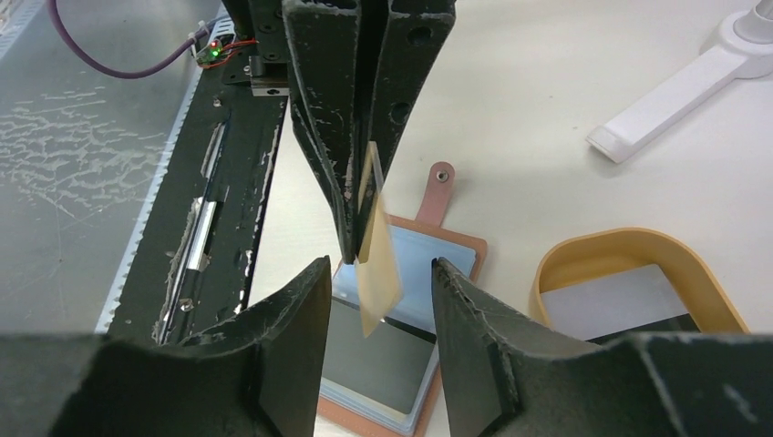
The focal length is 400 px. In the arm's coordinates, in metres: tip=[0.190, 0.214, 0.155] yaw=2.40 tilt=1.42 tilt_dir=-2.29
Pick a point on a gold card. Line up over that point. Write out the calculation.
Gold card: at (371, 278)
Where the gripper would land: (412, 346)
Error right in the picture ~ -0.010 m
Error up in the picture ~ 0.007 m
Picture right, in the arm's axes = (cos(yaw), sin(yaw)) = (cos(2.40), sin(2.40)) = (-0.737, 0.675)
Picture up, in the arm's axes = (-sin(yaw), cos(yaw)) = (-0.675, -0.737)
Move = error right * picture right + error up * picture up = -0.010 * (-0.737, 0.675) + 0.007 * (-0.675, -0.737) = (0.003, -0.012) m
Goal = tip + move = (0.190, 0.214) + (0.003, -0.012) = (0.193, 0.202) m
Length of the move = sqrt(0.003**2 + (-0.012)**2) = 0.012 m
Lined up to begin with (within 0.02 m)? 0.012 < 0.02, so yes
